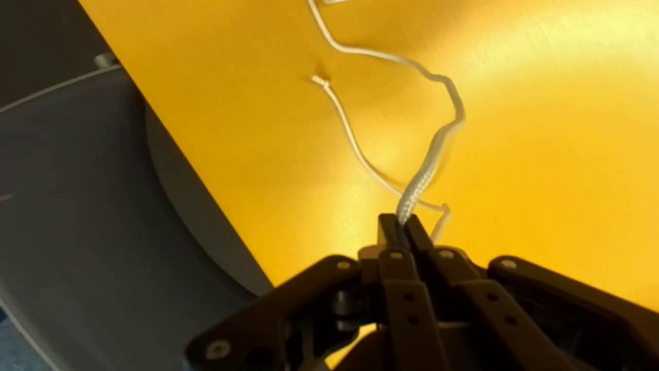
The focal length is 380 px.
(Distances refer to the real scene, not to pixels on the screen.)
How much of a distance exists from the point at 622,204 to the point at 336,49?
0.395 m

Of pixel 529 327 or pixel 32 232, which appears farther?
pixel 32 232

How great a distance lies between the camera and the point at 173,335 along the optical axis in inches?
22.63

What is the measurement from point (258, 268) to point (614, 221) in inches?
21.02

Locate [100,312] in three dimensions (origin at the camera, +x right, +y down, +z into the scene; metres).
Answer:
(-0.305, 0.165, 0.500)

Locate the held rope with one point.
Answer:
(432, 156)

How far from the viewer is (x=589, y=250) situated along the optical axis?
1.589ft

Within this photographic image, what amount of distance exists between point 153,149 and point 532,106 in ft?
1.855

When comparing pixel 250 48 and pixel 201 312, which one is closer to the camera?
pixel 250 48

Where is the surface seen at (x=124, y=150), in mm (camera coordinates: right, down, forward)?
(-307, -56, 563)

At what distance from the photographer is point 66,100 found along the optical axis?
1.500 ft

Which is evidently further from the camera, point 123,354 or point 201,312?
point 201,312

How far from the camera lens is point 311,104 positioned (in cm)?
48.7

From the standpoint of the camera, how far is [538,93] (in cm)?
43.5

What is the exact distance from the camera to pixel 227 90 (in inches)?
19.74

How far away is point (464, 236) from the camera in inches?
20.06

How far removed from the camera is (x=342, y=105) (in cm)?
48.0

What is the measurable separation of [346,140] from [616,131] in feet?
1.025
